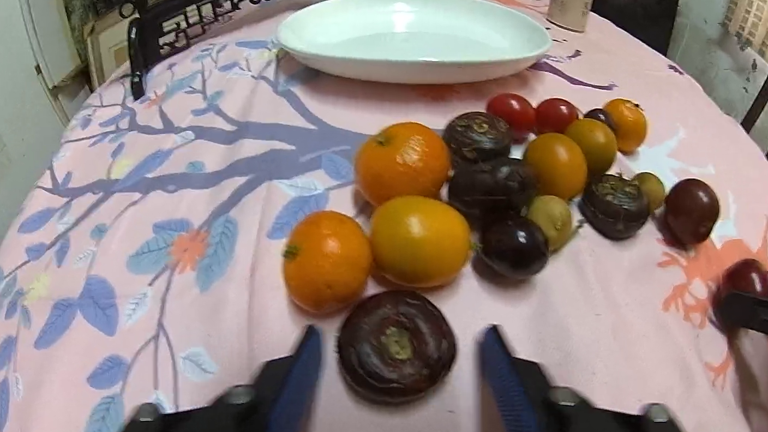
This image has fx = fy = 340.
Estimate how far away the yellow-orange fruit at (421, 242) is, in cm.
13.0
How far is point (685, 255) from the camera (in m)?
0.149
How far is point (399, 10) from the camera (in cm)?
33.3
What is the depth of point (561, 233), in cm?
13.9
